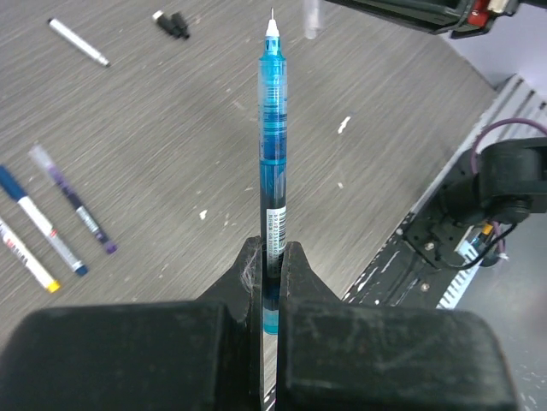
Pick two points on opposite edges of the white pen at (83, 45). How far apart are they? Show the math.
Real span ≈ 8.6 cm
Endpoints: (48, 19), (109, 66)
Span in pixels = √((109 − 48)² + (66 − 19)²) = 77 px
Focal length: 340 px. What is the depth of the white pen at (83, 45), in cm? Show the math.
Distance = focal length × real span / span in pixels = 340 × 8.6 / 77 = 38.0 cm
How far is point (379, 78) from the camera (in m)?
0.514
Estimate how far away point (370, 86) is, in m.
0.505
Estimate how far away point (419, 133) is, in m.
0.508
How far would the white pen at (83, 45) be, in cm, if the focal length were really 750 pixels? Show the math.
Distance = focal length × real span / span in pixels = 750 × 8.6 / 77 = 83.8 cm
